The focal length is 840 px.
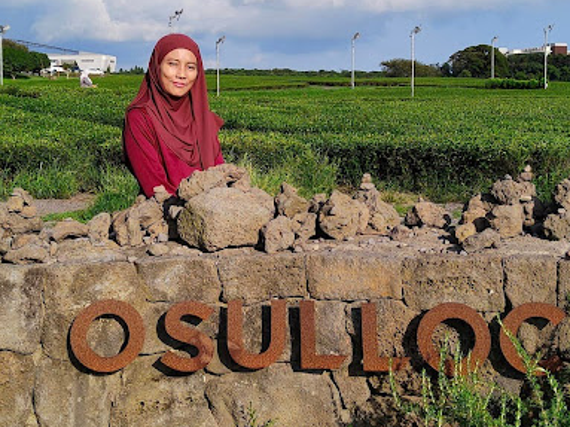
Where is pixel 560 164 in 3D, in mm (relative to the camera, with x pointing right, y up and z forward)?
(3871, 691, 11680)

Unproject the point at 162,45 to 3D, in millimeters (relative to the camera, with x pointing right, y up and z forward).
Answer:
(-757, 1043, 5144)

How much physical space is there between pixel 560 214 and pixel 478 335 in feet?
2.77

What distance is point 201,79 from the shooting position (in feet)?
17.6

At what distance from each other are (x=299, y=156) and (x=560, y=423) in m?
8.24

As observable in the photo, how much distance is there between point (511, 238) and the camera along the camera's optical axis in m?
4.12

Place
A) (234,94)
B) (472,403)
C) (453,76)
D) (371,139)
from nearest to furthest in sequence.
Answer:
(472,403) < (371,139) < (234,94) < (453,76)

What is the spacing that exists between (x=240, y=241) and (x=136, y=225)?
1.89ft

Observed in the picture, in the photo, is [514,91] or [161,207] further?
[514,91]

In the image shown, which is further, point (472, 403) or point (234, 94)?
point (234, 94)

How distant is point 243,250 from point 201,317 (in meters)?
0.36

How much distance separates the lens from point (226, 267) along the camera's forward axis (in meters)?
3.78

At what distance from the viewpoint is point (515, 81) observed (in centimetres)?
5162

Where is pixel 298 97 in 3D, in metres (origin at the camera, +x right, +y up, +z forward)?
(0.52, 4.55, 32.52)

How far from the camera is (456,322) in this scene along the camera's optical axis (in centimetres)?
378

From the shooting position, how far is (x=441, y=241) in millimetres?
4131

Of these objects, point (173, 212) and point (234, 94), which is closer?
point (173, 212)

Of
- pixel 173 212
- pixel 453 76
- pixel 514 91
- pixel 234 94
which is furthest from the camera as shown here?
pixel 453 76

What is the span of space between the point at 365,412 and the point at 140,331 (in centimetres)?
108

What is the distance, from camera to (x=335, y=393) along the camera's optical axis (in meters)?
3.85

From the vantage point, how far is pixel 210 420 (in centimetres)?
384

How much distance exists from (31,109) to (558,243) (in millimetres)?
22982

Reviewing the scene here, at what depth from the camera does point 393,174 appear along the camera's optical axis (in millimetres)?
11951
